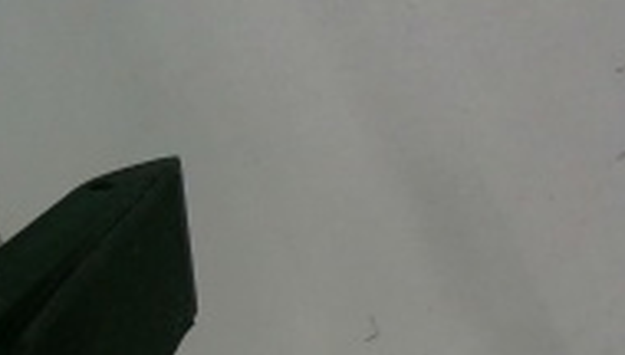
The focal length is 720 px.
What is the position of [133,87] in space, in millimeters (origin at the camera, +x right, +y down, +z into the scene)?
(-63, -33, 271)

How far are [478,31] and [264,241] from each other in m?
0.107

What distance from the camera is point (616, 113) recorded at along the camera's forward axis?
240mm

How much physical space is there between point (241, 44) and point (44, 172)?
0.083 meters

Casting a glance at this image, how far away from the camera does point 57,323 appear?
71 mm

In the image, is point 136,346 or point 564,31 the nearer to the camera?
point 136,346

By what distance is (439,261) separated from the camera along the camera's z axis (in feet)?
0.811

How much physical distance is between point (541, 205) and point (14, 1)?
0.674ft

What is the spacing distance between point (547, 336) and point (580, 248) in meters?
0.033

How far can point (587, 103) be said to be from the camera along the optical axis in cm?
24.2

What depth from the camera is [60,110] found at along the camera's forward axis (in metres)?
0.275

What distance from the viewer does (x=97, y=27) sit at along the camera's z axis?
275 mm

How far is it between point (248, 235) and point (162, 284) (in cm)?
16.7

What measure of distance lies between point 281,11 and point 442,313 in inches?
4.83

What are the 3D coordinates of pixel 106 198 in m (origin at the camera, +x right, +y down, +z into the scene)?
(-0.023, 0.002, 0.088)

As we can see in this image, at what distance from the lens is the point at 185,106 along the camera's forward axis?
0.267 metres

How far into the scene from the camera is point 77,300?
0.074 meters

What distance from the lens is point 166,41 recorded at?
0.271 m

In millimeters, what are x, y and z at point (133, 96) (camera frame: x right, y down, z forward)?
(-63, -29, 271)

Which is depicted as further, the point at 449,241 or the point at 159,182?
the point at 449,241
